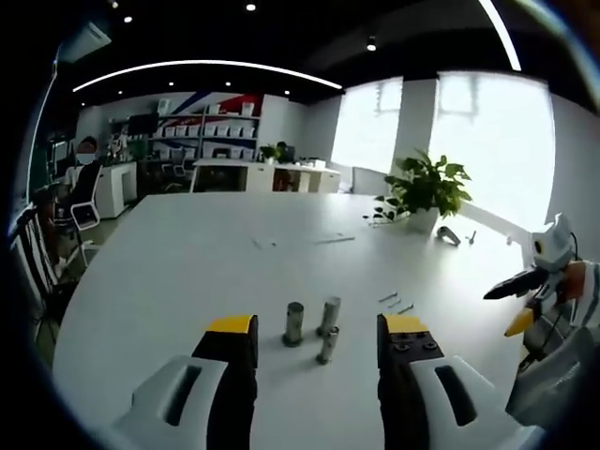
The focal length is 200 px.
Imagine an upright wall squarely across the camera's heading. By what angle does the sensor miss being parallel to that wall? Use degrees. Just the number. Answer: 20
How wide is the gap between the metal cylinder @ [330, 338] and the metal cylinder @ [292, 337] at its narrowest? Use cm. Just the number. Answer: 3
